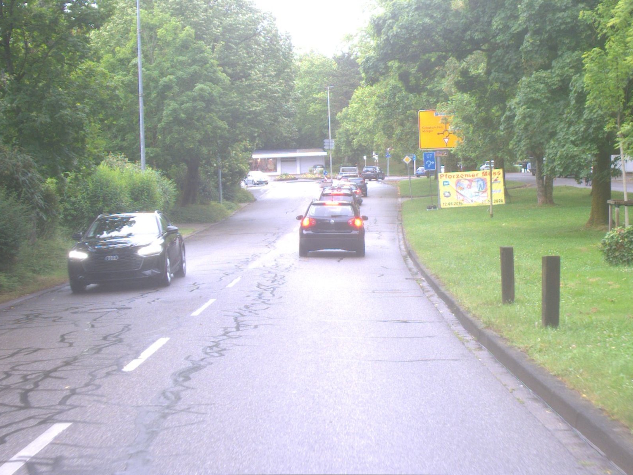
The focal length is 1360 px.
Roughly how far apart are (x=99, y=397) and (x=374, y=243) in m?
24.6

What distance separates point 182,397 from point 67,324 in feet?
26.0

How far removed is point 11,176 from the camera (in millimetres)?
27565

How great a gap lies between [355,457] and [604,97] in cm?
2434

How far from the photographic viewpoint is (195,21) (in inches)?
2473

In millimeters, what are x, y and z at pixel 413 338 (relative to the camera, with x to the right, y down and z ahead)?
(1087, 1120, 15147)

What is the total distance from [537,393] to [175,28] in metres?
47.8

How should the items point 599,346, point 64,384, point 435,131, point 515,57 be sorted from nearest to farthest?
point 64,384, point 599,346, point 515,57, point 435,131

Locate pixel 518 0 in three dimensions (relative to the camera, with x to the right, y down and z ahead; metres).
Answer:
(6.07, -7.08, 40.75)

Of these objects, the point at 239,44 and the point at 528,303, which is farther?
the point at 239,44

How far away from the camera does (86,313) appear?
19.8 meters

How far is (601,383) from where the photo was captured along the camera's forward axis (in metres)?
10.1

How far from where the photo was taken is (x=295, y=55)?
2557 inches

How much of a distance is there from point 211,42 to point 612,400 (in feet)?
157

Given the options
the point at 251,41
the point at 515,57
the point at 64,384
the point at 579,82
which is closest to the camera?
the point at 64,384

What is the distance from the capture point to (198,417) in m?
9.69

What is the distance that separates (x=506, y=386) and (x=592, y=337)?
7.33 ft

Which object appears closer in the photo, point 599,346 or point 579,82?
point 599,346

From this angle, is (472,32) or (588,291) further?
(472,32)

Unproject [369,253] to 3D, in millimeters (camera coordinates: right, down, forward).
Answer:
(1377, 428, 35450)

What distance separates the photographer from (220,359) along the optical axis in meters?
13.2

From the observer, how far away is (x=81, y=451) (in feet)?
27.6

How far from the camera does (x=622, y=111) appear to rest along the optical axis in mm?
31468
